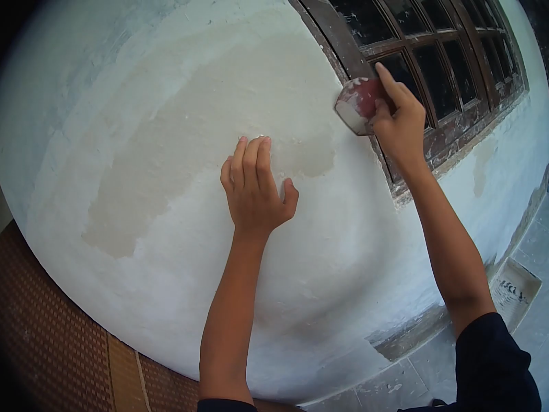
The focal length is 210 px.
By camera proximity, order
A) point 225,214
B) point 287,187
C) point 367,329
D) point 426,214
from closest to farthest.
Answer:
1. point 426,214
2. point 287,187
3. point 225,214
4. point 367,329

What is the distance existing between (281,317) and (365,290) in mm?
225

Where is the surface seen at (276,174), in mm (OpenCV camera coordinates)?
(2, -50, 333)

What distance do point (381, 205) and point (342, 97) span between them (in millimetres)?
222

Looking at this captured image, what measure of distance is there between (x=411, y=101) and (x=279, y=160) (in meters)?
0.211

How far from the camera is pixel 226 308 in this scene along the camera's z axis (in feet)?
0.849

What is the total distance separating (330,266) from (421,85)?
455 millimetres

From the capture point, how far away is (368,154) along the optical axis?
1.106 feet

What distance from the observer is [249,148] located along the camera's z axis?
10.69 inches

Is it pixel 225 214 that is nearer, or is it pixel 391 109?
pixel 391 109

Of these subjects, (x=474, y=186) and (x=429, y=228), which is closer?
(x=429, y=228)

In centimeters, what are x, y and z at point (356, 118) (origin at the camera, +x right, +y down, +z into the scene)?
(12.4, -13.8, 29.0)

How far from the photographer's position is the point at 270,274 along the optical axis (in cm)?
41.2

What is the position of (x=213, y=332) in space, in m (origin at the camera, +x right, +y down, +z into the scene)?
(-0.089, 0.172, 0.244)

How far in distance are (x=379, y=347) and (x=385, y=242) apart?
0.641 m

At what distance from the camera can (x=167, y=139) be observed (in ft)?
0.921

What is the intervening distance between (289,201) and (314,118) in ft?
0.449

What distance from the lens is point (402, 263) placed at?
46.2 cm

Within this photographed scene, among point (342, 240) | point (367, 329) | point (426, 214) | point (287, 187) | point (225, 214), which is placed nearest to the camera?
point (426, 214)

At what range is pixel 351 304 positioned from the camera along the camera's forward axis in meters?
0.496

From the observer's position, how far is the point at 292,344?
53.5 centimetres

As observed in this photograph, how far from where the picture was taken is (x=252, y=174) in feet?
0.905
